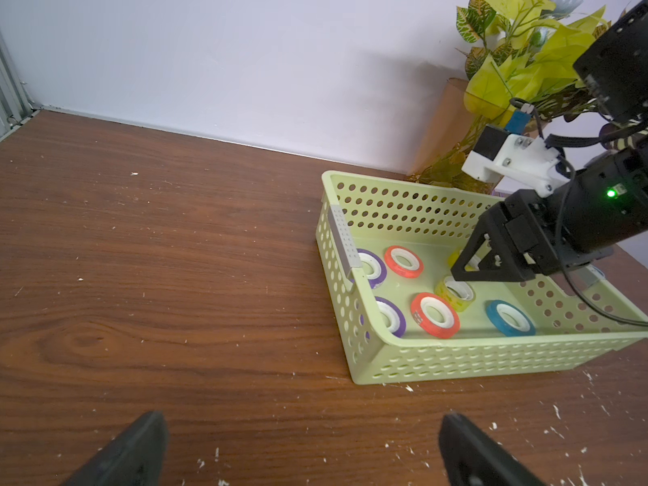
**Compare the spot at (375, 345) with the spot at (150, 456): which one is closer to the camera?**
The spot at (150, 456)

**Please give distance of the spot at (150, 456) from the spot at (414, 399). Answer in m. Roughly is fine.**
0.23 meters

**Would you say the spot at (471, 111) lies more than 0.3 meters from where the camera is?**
Yes

